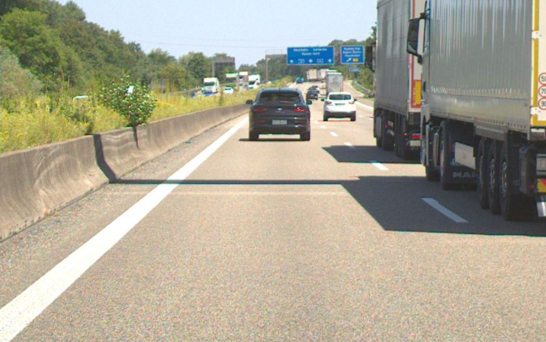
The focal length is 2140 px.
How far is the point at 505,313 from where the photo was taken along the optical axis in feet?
48.9

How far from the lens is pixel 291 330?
45.1 feet

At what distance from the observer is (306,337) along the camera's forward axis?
1335 cm

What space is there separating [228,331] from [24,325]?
53.1 inches

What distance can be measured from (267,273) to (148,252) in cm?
246

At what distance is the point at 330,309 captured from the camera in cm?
1498

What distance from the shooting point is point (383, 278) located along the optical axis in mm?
17592

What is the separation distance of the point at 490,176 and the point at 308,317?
17984 mm

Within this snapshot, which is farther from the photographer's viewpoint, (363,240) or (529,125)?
(529,125)

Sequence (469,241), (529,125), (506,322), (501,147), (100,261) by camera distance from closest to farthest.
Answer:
1. (506,322)
2. (100,261)
3. (469,241)
4. (529,125)
5. (501,147)

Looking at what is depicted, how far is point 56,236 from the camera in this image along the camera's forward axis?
873 inches

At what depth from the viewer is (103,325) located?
46.0 ft

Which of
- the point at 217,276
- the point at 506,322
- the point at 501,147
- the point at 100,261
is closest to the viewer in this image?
the point at 506,322

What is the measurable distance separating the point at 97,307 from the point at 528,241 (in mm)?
7659

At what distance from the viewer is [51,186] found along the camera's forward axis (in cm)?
2629

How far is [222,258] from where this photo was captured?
19.6 m

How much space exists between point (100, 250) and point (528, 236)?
4.98m

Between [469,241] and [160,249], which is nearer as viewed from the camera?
[160,249]

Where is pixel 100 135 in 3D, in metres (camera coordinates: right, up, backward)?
(-2.72, 0.56, -33.68)

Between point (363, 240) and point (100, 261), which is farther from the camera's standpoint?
point (363, 240)

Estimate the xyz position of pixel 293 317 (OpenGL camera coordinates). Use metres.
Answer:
(0.14, -0.99, -14.54)

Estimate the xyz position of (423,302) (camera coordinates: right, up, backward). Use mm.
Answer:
(1089, -949, -15525)

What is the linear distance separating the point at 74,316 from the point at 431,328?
2.43 m
